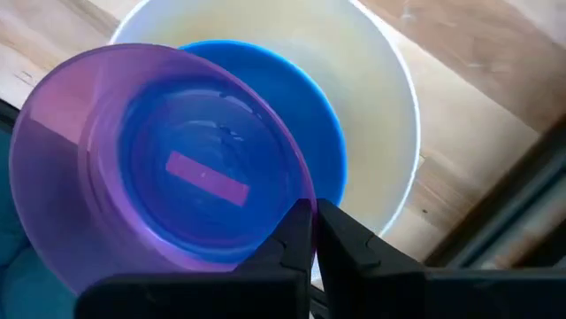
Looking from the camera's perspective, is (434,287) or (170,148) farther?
(170,148)

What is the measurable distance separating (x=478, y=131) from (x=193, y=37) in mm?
197

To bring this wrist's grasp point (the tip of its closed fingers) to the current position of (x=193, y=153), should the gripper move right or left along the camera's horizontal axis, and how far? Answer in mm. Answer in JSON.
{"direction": "left", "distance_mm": 54}

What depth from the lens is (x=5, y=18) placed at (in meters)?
0.193

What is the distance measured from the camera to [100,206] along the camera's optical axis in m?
0.131

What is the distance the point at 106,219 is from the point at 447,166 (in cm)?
20.5

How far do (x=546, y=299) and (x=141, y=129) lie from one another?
13.7 cm

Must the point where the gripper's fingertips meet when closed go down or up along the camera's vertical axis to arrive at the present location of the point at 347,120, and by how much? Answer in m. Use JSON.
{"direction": "up", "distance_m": 0.046}

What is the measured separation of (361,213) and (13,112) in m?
0.264

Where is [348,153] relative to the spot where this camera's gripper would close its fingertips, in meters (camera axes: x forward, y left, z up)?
(0.089, -0.030, 0.023)

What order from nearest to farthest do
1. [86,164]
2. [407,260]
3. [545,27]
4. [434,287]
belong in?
1. [434,287]
2. [407,260]
3. [86,164]
4. [545,27]

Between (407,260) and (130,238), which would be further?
(130,238)

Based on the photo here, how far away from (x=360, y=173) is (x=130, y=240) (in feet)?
0.468

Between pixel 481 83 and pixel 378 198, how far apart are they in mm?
97

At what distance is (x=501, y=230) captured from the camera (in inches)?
7.57

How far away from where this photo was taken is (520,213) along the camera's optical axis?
187 mm

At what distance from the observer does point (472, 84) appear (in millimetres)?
181

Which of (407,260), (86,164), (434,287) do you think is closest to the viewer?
(434,287)

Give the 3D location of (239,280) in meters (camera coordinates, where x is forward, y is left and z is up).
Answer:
(0.035, 0.006, -0.015)

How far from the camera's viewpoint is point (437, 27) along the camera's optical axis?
17.3cm

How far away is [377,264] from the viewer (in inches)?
2.36

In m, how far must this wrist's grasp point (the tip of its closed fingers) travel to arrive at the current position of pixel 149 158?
0.080

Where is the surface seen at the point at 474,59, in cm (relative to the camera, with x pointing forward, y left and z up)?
(17.7, -11.5, 6.2)

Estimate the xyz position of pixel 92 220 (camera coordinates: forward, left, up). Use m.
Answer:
(0.129, 0.089, -0.027)

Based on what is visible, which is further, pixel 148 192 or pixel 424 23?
pixel 424 23

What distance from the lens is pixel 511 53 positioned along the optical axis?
0.174 metres

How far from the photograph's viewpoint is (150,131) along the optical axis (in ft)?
0.421
